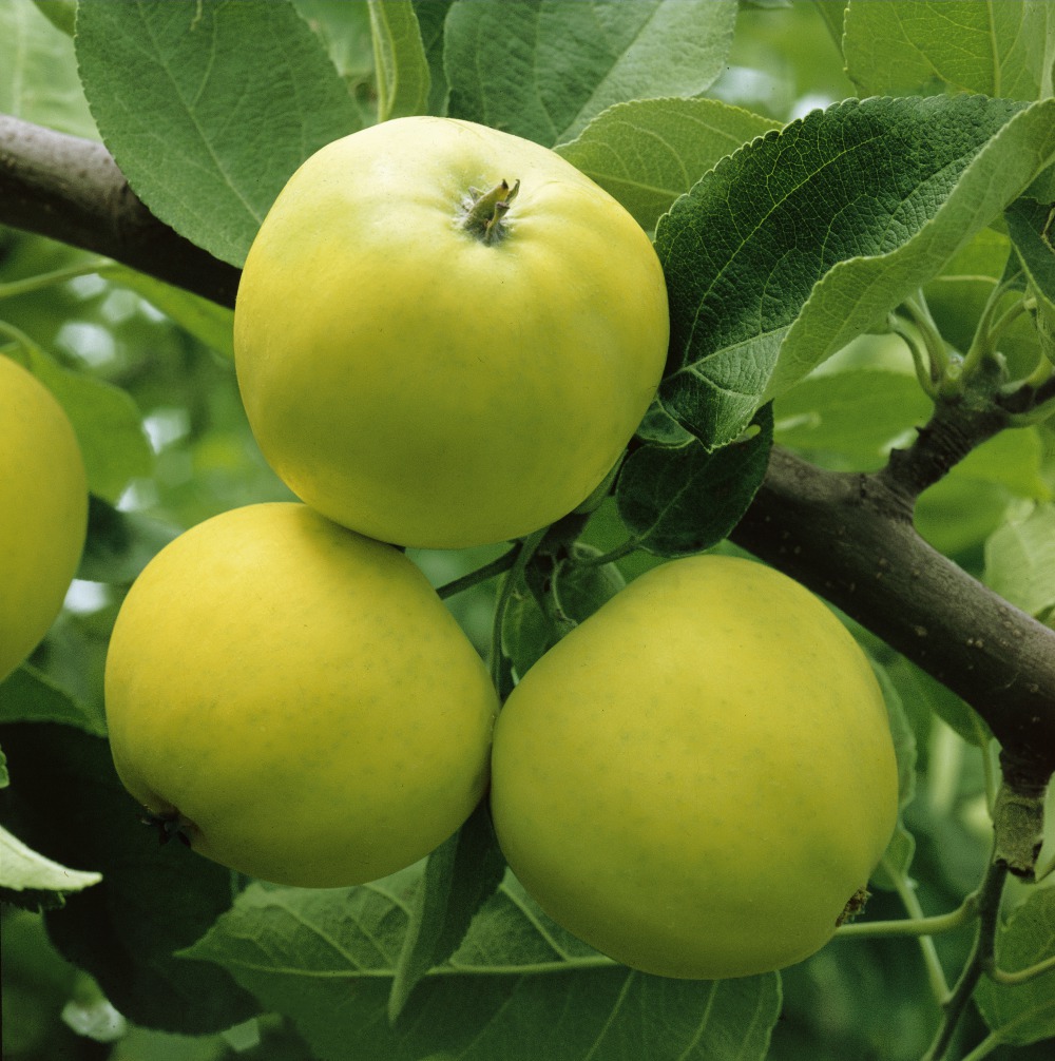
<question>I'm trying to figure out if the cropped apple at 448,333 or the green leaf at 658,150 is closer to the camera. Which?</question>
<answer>The cropped apple.</answer>
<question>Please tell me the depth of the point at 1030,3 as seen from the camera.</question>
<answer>Approximately 0.346 meters.</answer>
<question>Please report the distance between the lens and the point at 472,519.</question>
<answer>Approximately 0.324 meters.</answer>
